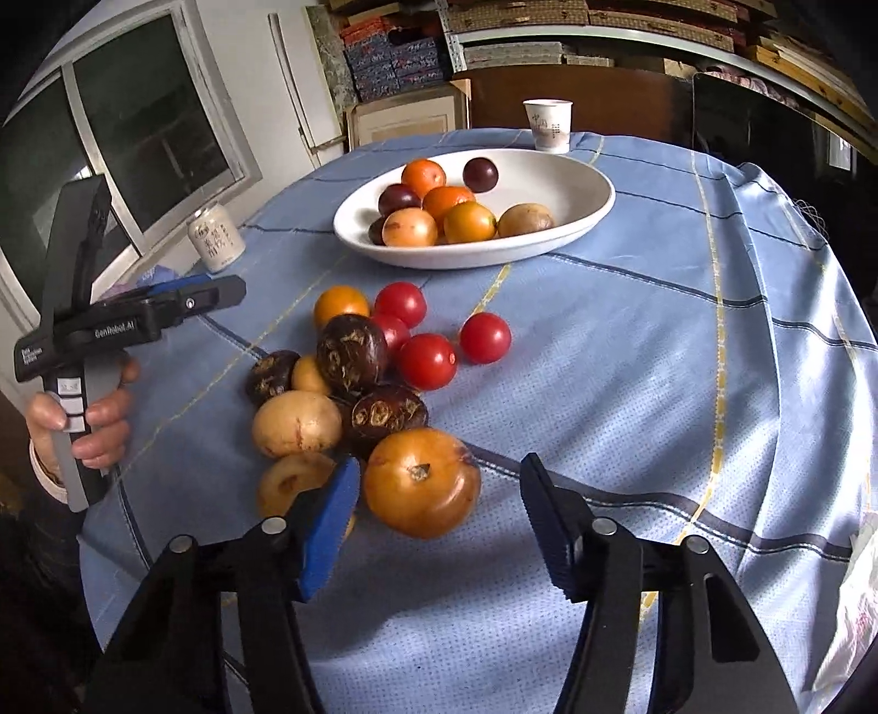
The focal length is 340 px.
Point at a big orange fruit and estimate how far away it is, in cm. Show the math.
Pixel: (421, 482)
Edges: (368, 460), (476, 503)
Size in pixels = √((476 − 368)² + (503 − 460)²) = 116 px
True size ≈ 4.3 cm
Distance = focal length × true size ÷ size in pixels = 340 × 4.3 ÷ 116 = 12.6 cm
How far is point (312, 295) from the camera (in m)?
0.268
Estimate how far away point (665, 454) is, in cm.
12.7
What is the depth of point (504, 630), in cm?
9.7
